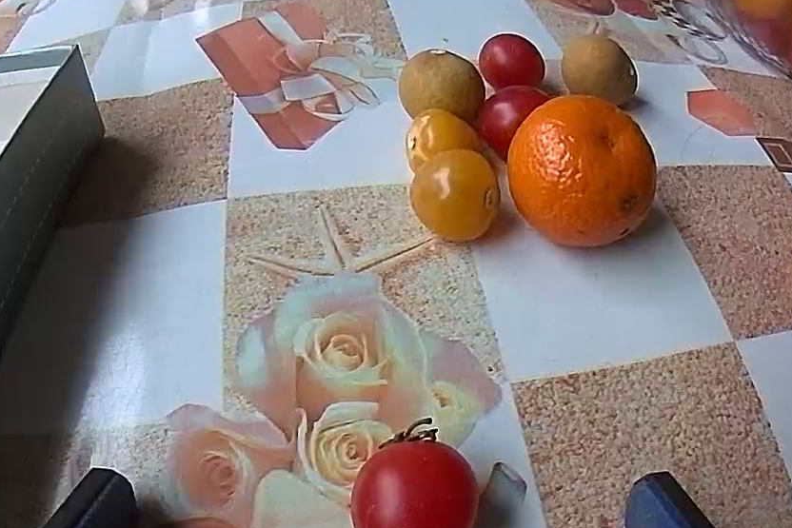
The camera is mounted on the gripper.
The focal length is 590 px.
Give your best guess for how wide the small yellow tomato at (454,190) is. Answer in mm.
About 22 mm across.
So how far is the red tomato at (417,487) from the small yellow tomato at (454,190) in mm?
About 74 mm, straight-line.
